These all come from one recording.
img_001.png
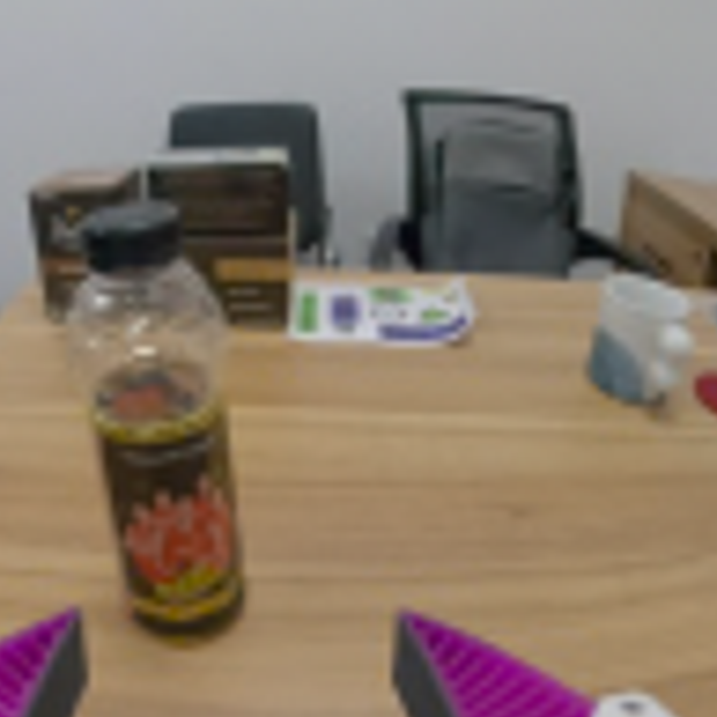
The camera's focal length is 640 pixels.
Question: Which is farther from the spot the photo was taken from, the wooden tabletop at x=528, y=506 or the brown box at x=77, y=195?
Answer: The brown box is farther.

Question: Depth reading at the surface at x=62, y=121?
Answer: Looks like 164.8 cm.

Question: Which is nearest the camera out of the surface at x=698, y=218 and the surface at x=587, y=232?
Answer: The surface at x=698, y=218, I think.

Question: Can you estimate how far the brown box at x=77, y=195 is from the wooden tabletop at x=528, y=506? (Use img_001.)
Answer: I'd say 49.0 cm.

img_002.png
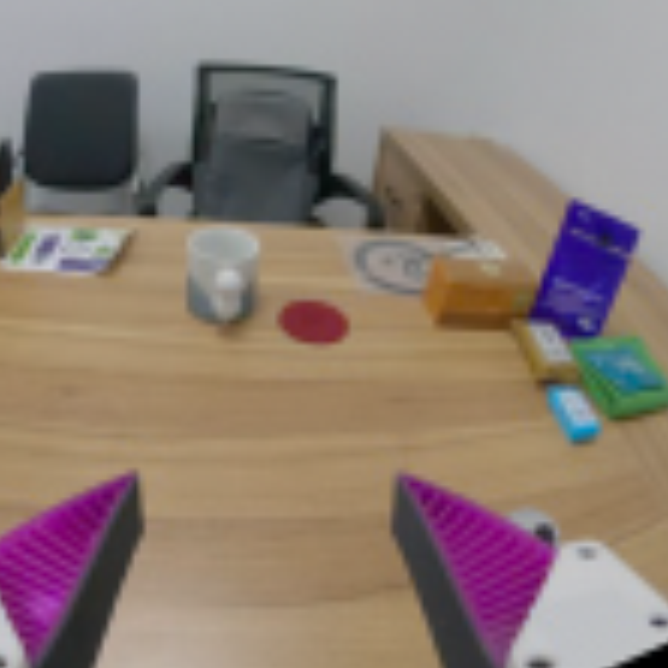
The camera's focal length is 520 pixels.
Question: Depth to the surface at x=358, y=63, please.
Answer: Roughly 174.8 cm.

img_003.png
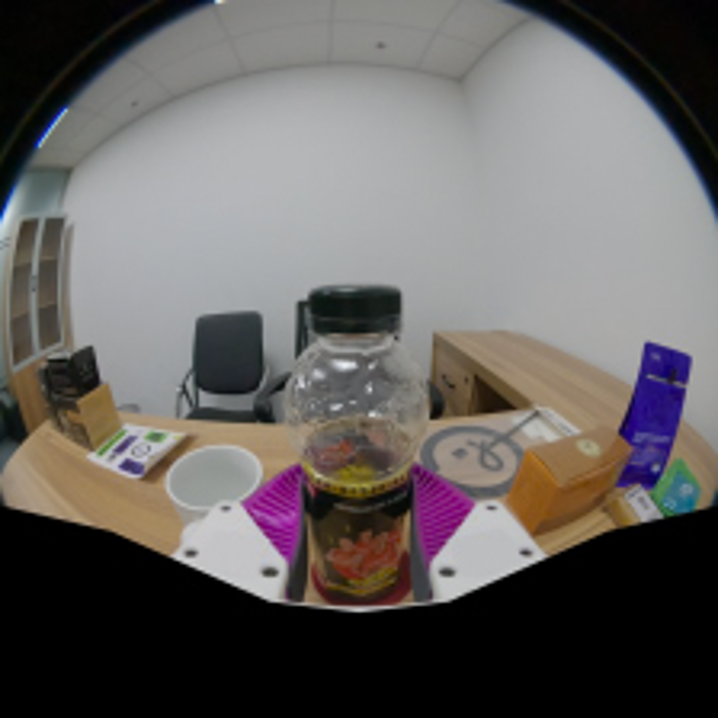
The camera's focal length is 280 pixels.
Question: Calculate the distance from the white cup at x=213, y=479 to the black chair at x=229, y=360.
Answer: About 112.9 cm apart.

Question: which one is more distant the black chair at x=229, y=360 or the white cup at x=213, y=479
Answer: the black chair

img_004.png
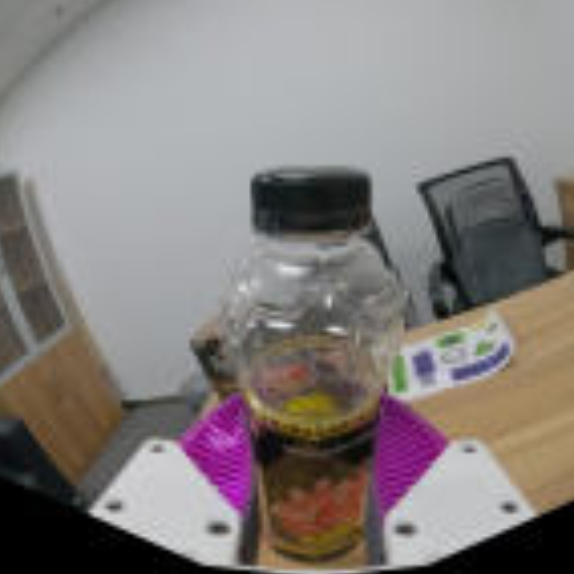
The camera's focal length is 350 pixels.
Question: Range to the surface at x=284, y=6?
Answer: About 130.4 cm.

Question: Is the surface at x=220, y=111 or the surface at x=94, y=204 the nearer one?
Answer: the surface at x=220, y=111

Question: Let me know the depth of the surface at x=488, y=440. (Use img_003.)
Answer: Roughly 38.7 cm.

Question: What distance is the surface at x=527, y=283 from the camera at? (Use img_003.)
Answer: Around 113.4 cm.

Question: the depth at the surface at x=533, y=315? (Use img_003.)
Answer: That's 111.2 cm.

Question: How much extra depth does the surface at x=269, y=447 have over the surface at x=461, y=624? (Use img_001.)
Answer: Roughly 13.3 cm farther from the camera.

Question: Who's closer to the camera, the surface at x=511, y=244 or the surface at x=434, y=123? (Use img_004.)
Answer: The surface at x=511, y=244, it seems.

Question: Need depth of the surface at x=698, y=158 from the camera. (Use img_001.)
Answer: Maybe 184.8 cm.

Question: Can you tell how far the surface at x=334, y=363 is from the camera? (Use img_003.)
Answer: Estimated at 9.4 cm.

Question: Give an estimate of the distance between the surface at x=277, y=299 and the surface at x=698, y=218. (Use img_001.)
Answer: They're about 101.7 cm apart.

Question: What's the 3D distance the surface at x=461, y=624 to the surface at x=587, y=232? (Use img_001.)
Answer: Roughly 128.7 cm.

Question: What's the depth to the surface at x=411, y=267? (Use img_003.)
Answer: It's roughly 146.8 cm from the lens.

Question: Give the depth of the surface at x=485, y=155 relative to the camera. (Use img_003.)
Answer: Depth: 121.5 cm.

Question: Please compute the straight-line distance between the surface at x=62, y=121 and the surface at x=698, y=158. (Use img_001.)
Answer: They're about 199.8 cm apart.

